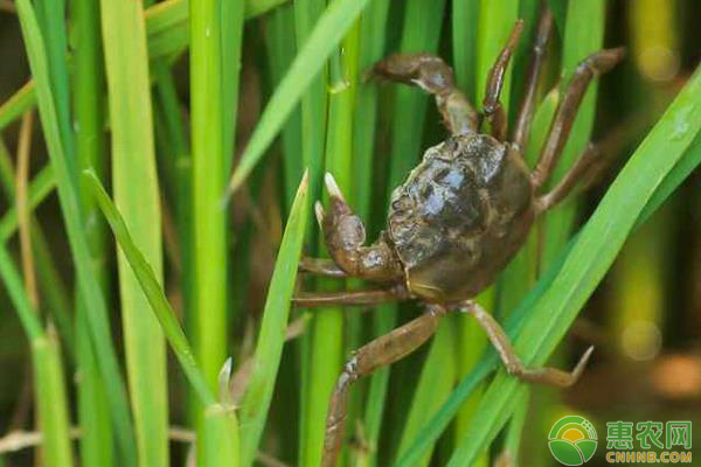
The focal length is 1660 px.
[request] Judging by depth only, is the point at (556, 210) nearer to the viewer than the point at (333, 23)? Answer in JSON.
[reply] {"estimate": false}
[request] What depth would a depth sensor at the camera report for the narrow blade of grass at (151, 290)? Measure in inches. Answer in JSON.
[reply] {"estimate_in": 12.9}
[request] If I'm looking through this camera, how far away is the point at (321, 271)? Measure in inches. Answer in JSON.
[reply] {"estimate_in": 14.6}
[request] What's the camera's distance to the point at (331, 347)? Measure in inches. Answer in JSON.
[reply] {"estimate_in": 14.3}
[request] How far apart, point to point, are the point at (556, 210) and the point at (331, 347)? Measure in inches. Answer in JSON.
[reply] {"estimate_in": 2.8}
